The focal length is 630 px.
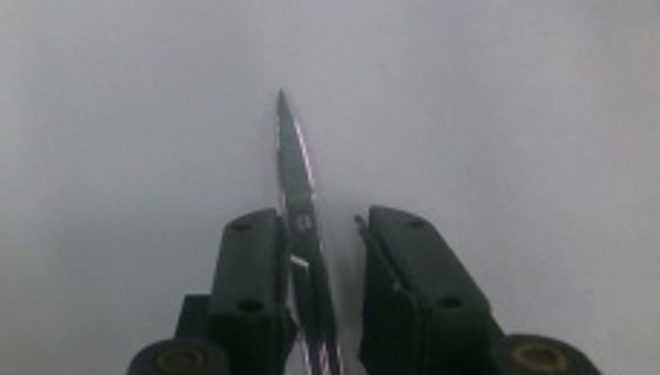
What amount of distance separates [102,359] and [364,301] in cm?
5.5

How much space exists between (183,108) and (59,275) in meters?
0.041

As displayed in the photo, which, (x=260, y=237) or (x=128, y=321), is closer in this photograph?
(x=260, y=237)

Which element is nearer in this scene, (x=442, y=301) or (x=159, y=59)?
(x=442, y=301)

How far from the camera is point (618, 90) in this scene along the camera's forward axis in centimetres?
12.0

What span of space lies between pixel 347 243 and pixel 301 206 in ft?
0.036

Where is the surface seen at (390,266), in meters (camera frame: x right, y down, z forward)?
(0.008, 0.011, 0.084)

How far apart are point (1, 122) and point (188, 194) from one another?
1.62 inches

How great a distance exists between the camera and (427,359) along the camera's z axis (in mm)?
73

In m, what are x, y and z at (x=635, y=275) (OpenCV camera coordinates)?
(0.055, 0.016, 0.117)

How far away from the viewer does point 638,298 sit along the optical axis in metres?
0.117

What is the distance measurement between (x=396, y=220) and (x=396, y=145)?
2.9 cm

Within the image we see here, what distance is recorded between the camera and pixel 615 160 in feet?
0.391

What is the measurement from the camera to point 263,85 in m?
0.121

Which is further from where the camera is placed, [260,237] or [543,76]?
[543,76]

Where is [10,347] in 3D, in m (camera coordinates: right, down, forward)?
(-0.063, 0.031, 0.115)

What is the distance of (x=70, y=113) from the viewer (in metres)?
0.120

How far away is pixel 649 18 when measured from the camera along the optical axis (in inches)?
4.79

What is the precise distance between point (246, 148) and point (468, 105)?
4.2 centimetres

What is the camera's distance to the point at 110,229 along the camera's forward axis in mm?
118

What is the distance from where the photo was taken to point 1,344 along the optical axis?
11.5cm
